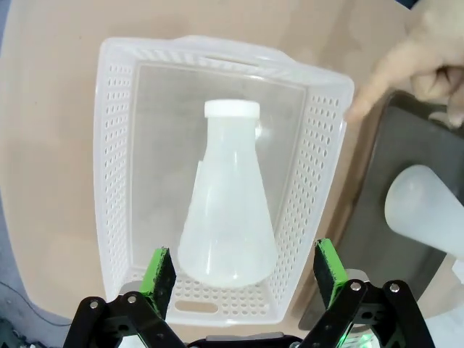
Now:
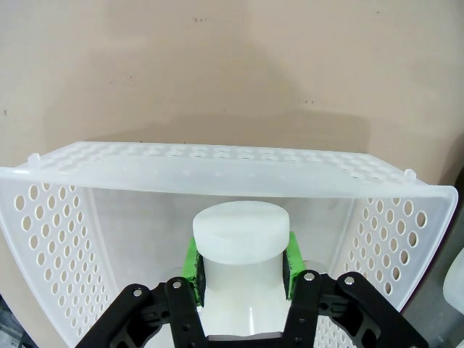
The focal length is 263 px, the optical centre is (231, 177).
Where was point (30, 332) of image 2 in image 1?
[20, 259]
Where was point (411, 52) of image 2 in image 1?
[336, 31]
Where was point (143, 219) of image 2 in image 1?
[168, 114]
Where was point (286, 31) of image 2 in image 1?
[264, 14]
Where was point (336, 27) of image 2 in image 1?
[291, 15]
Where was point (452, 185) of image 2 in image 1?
[375, 120]
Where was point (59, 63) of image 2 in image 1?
[134, 12]
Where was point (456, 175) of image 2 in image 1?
[376, 112]
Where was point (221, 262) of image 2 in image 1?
[223, 117]
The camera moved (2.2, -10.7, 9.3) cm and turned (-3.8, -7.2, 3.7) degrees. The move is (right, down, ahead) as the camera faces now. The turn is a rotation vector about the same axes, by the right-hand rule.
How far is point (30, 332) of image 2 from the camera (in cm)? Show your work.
Match in image 1: (20, 259)
Lens distortion: too large to triangulate
Estimated depth ≈ 26.3 cm
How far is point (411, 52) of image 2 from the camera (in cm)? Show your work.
Match in image 1: (336, 31)
Lens distortion: too large to triangulate
Estimated depth ≈ 12.3 cm
